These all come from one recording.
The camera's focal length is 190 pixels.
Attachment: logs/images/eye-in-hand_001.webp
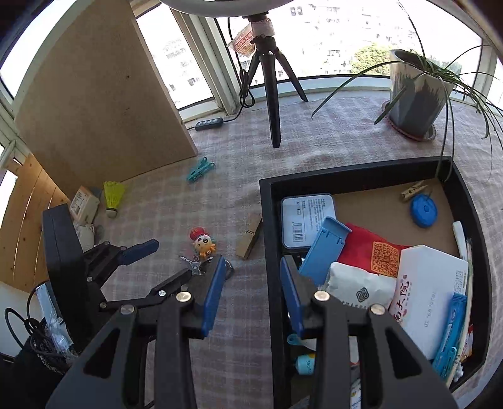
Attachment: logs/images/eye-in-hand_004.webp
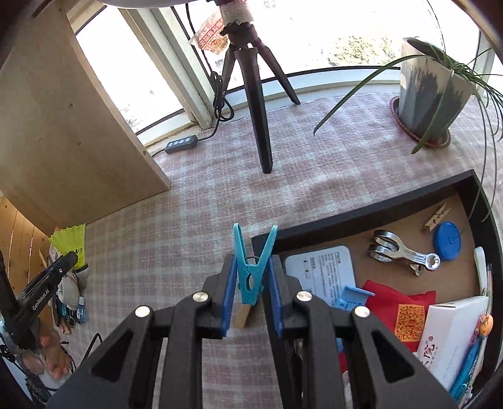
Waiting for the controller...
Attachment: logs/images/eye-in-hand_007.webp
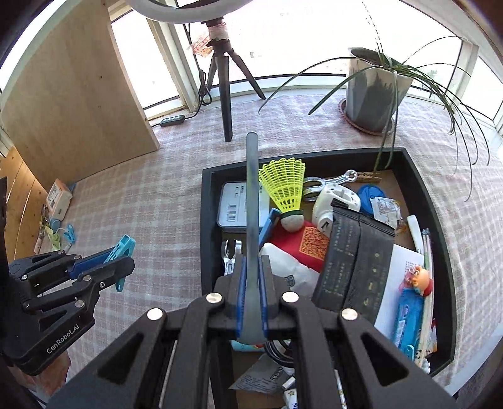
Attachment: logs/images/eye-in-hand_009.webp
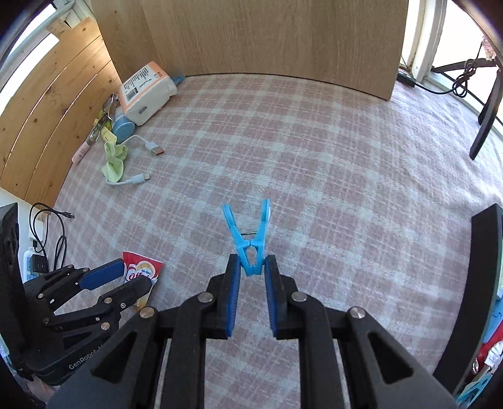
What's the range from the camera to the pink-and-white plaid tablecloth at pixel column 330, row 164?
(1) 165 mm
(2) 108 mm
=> 1
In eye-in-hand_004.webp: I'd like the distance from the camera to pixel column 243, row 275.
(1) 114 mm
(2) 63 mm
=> 1
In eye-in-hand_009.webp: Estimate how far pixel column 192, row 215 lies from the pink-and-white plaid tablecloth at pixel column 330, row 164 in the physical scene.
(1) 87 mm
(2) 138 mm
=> 2
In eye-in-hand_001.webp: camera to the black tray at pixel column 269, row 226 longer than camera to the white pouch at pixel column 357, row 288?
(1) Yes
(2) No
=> 1
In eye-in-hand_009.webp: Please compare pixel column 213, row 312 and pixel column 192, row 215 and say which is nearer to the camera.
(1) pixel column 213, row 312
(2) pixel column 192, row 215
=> 1
